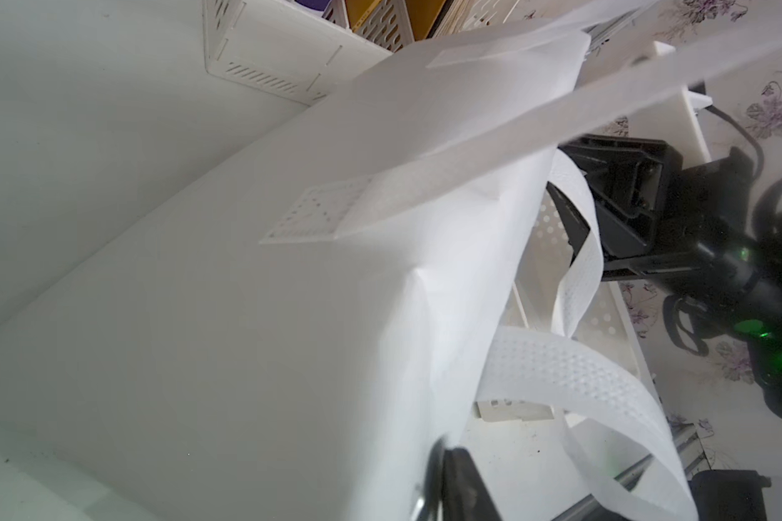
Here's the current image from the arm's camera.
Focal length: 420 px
Is the white perforated basket at (273,46) to the gripper's left or to its right?
left

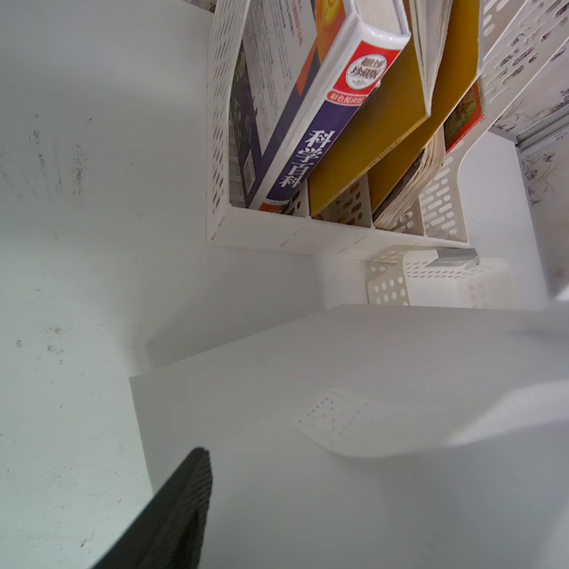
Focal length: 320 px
Is the white perforated basket at (431,289) to the gripper's left or to its right?
right

